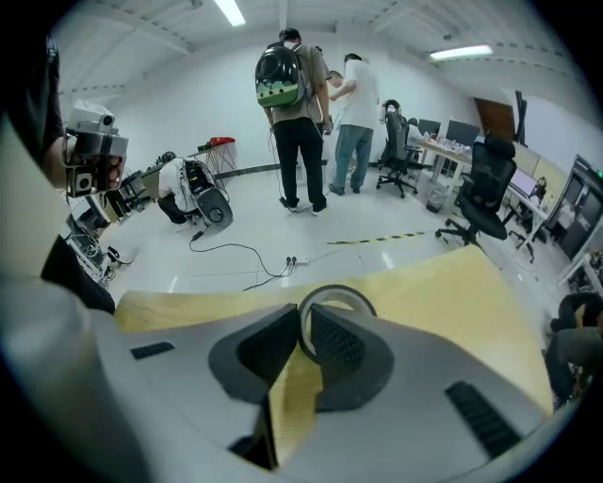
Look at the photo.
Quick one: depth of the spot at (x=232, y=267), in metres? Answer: 1.086 metres
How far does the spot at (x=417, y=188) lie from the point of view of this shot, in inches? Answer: 78.8 inches
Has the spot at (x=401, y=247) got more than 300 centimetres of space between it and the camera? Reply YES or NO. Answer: NO
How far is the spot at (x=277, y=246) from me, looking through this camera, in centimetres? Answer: 123.0 centimetres
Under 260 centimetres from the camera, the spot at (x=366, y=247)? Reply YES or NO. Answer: YES
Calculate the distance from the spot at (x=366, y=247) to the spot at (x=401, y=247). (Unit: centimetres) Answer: 33.5 centimetres
